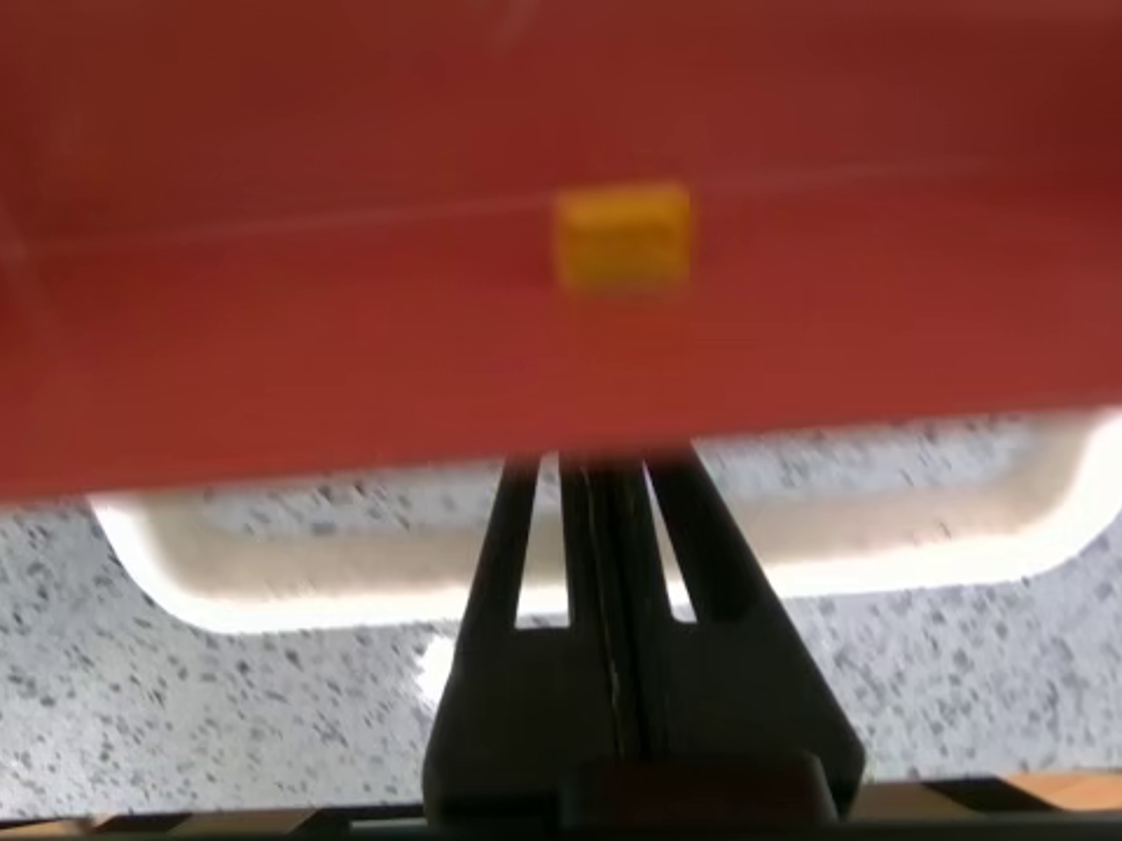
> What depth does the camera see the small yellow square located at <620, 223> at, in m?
0.08 m.
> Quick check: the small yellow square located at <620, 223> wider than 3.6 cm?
No.
